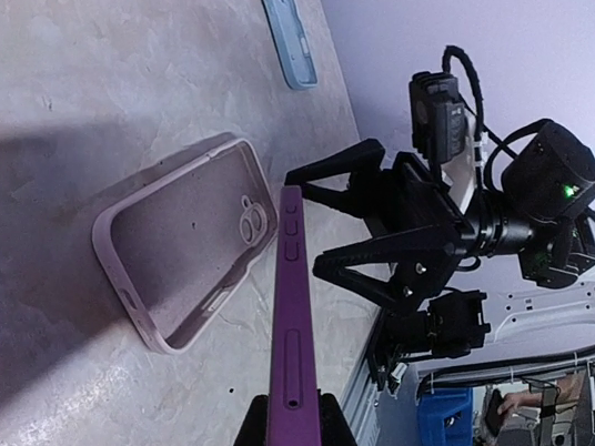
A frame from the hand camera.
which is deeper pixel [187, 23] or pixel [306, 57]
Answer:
Between pixel [306, 57] and pixel [187, 23], the one that lies farther from the camera is pixel [306, 57].
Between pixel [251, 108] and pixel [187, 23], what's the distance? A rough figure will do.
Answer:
From pixel [251, 108] to pixel [187, 23] it is 4 inches.
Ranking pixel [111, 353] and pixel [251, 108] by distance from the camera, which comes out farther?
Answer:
Looking at pixel [111, 353] and pixel [251, 108], the one further back is pixel [251, 108].
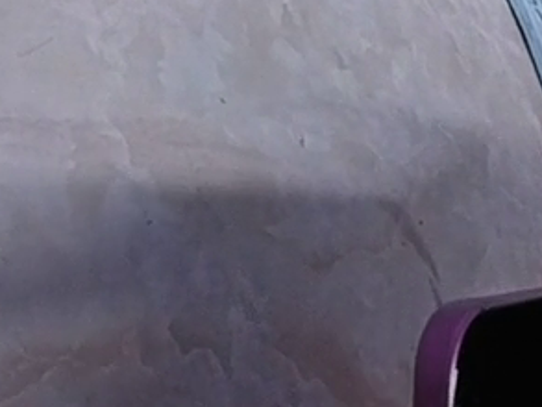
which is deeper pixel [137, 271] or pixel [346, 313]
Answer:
Between pixel [346, 313] and pixel [137, 271], the one that lies farther from the camera is pixel [346, 313].
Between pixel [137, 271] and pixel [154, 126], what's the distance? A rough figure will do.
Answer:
From pixel [137, 271] to pixel [154, 126] it is 2 inches.
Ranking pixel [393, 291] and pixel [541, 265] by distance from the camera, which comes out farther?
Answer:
Looking at pixel [393, 291] and pixel [541, 265], the one further back is pixel [541, 265].
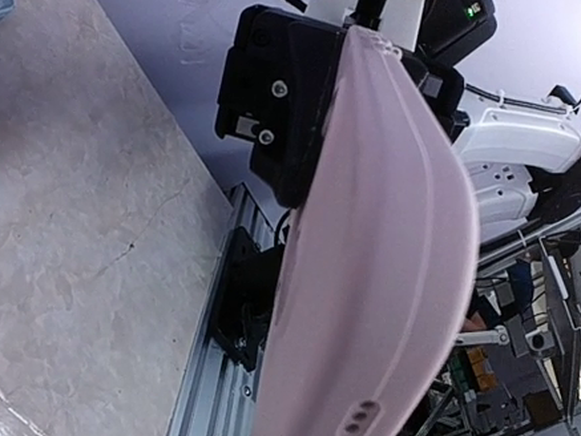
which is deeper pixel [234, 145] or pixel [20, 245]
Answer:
Between pixel [20, 245] and pixel [234, 145], the one that lies farther from the camera is pixel [234, 145].
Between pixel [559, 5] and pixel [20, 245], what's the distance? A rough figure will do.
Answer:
From pixel [559, 5] to pixel [20, 245] it is 27 inches.
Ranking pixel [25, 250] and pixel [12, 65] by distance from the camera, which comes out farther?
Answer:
Looking at pixel [25, 250] and pixel [12, 65], the one further back is pixel [12, 65].
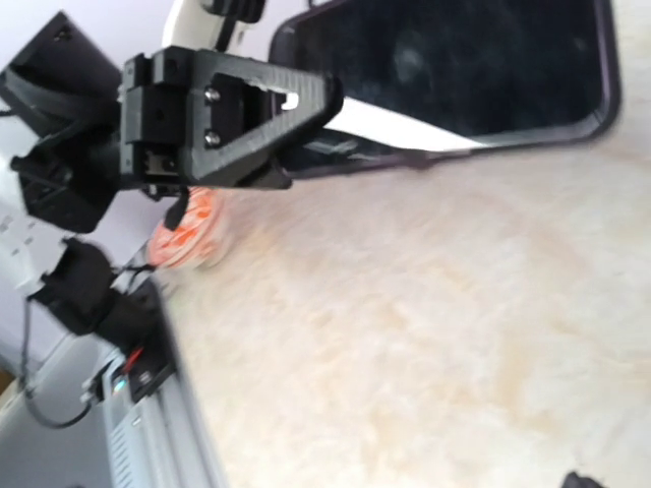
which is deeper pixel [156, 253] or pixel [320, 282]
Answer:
Between pixel [320, 282] and pixel [156, 253], the one that lies farther from the camera is pixel [156, 253].
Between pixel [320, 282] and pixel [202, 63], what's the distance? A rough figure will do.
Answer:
From pixel [320, 282] to pixel [202, 63] it is 10 inches.
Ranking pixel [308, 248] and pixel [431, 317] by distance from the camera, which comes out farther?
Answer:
Looking at pixel [308, 248] and pixel [431, 317], the one further back is pixel [308, 248].
